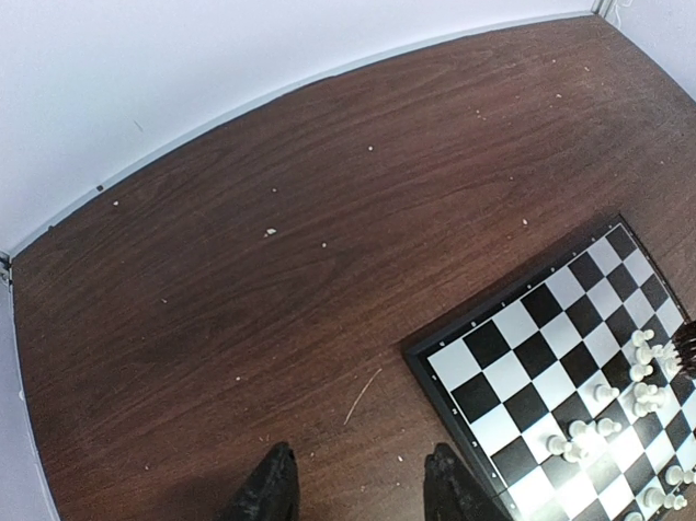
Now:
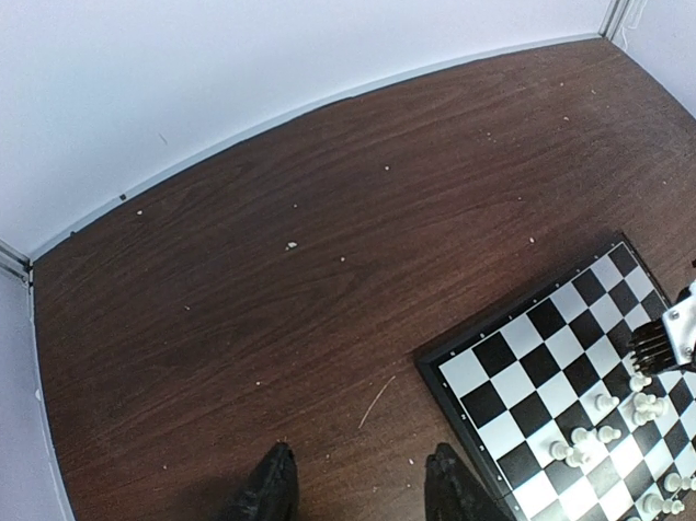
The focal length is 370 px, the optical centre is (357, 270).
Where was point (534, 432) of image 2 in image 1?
[530, 426]
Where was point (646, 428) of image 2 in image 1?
[646, 419]
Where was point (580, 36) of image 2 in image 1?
[572, 13]
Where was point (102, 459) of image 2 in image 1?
[85, 460]
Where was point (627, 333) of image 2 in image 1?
[626, 319]
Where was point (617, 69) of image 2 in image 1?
[611, 47]
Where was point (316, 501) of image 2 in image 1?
[301, 501]
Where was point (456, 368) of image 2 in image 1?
[446, 359]
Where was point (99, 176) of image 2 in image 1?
[74, 168]
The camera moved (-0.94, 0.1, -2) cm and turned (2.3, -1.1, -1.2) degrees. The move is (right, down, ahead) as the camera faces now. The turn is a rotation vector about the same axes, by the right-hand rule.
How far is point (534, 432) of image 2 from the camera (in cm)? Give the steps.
In image 1: (530, 426)
Lens distortion: too large to triangulate
Depth by eye ≈ 27.0 cm
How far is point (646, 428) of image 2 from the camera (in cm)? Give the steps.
In image 1: (646, 419)
Lens distortion: too large to triangulate
Depth by eye ≈ 25.7 cm
